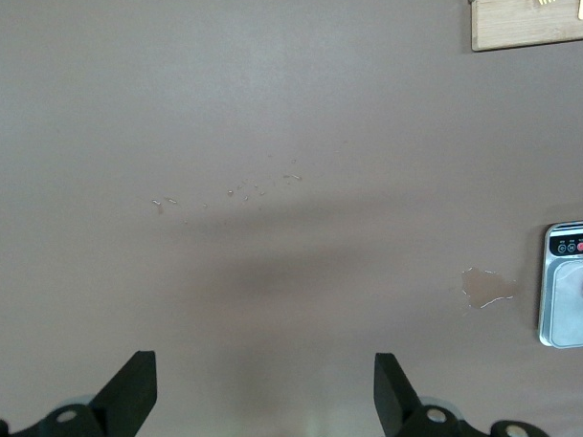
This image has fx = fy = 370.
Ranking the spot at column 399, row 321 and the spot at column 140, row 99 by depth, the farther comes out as the spot at column 399, row 321.
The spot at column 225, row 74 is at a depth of 49.2 centimeters.
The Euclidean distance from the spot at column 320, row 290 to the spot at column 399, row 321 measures 14.0 centimeters.
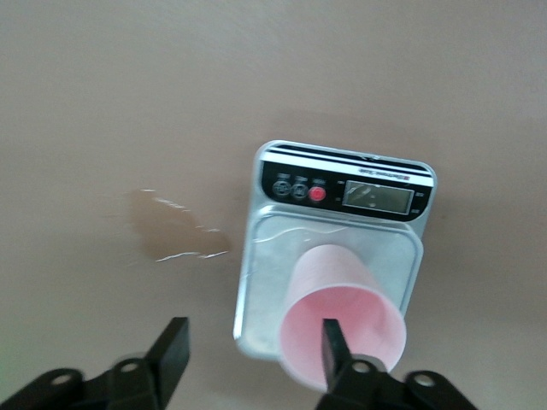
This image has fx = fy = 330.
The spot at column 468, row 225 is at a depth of 29.6 centimeters.
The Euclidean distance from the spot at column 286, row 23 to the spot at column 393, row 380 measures 24.6 centimeters.
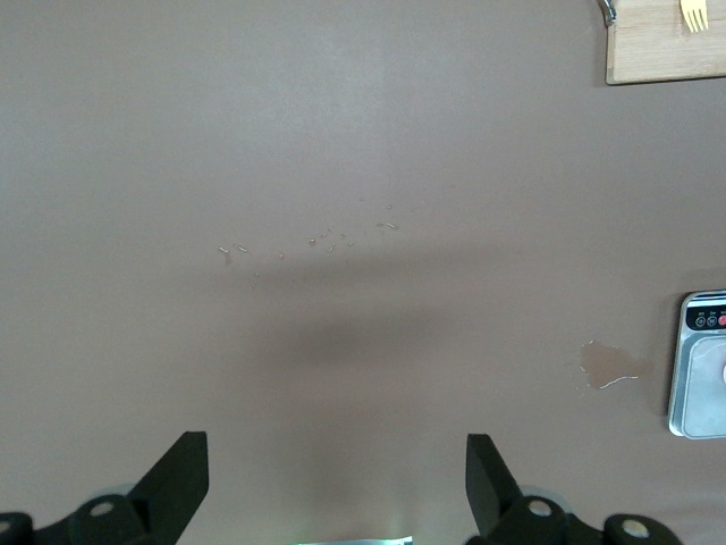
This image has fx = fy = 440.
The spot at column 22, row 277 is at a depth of 52.5 centimeters.
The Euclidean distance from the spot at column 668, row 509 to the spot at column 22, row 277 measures 93.0 centimeters.
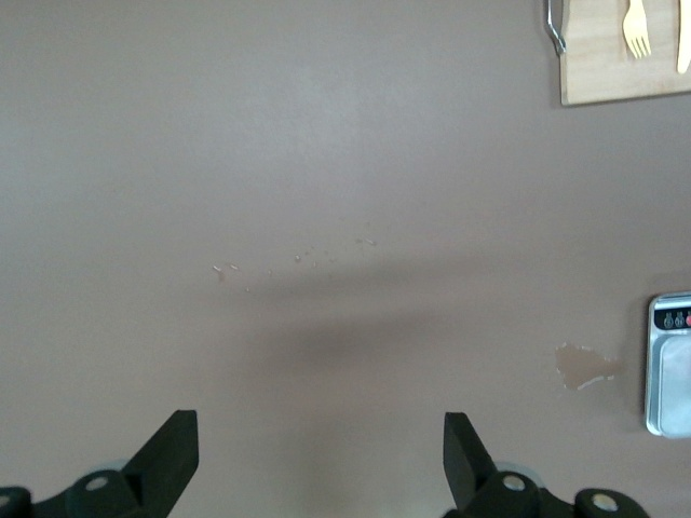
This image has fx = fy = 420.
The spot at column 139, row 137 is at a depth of 51.5 centimeters.
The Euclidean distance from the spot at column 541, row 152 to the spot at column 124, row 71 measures 52.2 centimeters.
